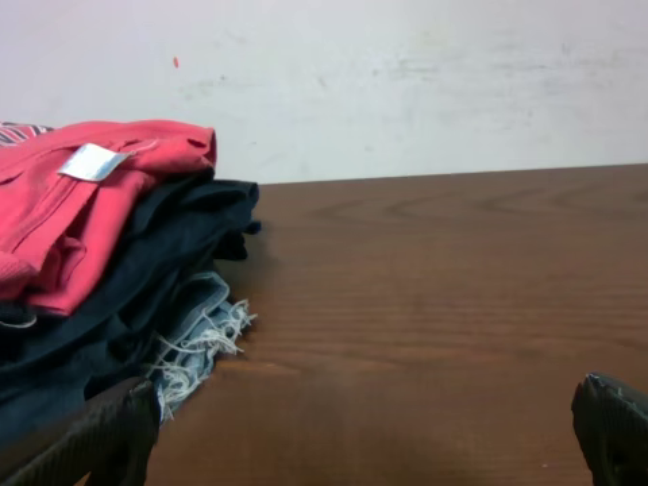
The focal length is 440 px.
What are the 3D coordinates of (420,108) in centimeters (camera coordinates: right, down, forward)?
(12.7, -17.6, 56.4)

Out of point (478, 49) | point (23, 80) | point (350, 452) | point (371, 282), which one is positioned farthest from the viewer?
point (23, 80)

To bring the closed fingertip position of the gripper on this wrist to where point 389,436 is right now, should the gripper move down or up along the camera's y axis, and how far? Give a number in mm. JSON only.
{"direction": "down", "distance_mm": 88}

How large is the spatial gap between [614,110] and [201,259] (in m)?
0.558

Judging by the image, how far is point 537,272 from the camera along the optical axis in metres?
0.397

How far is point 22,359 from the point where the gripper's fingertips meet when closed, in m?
0.203

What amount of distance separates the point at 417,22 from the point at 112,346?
0.472 meters

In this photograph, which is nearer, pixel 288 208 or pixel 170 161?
pixel 170 161

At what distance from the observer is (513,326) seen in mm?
341

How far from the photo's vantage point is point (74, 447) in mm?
73

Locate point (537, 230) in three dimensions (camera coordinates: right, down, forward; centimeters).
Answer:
(23.5, -1.4, 46.0)

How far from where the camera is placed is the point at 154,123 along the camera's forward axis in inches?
15.07

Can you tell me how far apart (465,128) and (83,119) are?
0.500m

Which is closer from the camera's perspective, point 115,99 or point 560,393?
point 560,393

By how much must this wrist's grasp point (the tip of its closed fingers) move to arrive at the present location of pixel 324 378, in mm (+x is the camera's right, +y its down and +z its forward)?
(-8, 64, 223)

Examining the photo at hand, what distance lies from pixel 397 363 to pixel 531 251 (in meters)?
0.204

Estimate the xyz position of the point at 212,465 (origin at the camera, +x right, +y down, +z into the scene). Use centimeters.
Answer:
(-6.6, 13.4, 27.0)

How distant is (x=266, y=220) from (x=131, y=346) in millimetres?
288

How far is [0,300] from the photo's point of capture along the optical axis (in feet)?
0.733

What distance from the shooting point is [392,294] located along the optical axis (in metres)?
0.392

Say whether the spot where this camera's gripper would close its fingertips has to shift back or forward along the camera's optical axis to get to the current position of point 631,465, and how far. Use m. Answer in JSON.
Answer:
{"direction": "back", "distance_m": 0.019}

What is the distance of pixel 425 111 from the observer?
56.5 centimetres

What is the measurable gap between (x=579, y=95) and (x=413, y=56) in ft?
0.745

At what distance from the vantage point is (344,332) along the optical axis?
0.357 meters

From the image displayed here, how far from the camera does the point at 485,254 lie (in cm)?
43.2

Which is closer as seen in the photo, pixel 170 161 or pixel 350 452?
pixel 350 452

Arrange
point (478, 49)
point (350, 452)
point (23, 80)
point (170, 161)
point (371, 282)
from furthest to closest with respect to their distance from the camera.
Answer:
point (23, 80) → point (478, 49) → point (371, 282) → point (170, 161) → point (350, 452)
